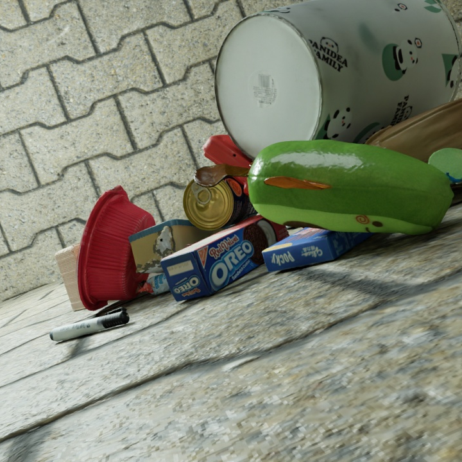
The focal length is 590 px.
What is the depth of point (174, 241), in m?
0.826
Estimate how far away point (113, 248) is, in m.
0.855
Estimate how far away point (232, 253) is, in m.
0.706
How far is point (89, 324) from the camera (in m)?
0.702
